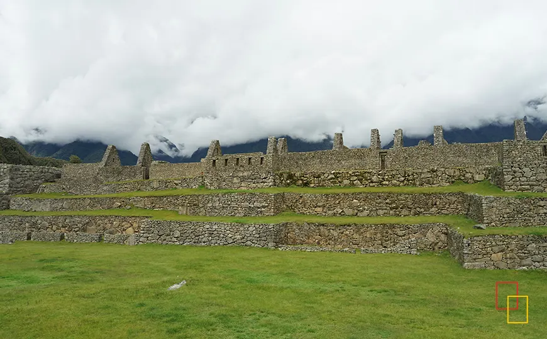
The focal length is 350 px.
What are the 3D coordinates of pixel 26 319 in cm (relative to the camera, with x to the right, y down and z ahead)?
(-577, 350, 827)

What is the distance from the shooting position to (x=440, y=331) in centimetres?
786

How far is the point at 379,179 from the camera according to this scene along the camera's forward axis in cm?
2366

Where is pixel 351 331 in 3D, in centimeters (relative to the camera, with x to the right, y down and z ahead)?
(173, 361, 791)

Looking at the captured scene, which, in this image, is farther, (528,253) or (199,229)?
(199,229)

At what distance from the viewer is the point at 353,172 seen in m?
24.5

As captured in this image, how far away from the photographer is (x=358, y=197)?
21.5m

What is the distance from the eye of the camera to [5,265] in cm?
1479

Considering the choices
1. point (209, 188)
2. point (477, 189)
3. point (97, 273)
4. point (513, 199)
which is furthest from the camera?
point (209, 188)

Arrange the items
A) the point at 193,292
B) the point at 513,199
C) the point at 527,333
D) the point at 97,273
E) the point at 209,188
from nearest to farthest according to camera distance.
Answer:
the point at 527,333, the point at 193,292, the point at 97,273, the point at 513,199, the point at 209,188

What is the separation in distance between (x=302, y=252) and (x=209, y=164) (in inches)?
542

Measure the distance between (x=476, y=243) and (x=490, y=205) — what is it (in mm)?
2962

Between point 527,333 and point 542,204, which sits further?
point 542,204

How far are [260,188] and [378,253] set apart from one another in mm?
10960

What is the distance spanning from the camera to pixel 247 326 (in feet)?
26.7

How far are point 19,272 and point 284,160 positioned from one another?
18.7 metres

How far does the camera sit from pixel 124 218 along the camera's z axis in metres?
24.5

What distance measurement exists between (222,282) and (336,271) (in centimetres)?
440

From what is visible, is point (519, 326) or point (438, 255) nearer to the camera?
point (519, 326)

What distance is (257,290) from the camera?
1106 centimetres

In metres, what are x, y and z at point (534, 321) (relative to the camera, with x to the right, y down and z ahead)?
(6.36, 3.70, 8.65)

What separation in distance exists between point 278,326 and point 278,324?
0.08 metres

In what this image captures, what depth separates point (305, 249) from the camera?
60.0 ft
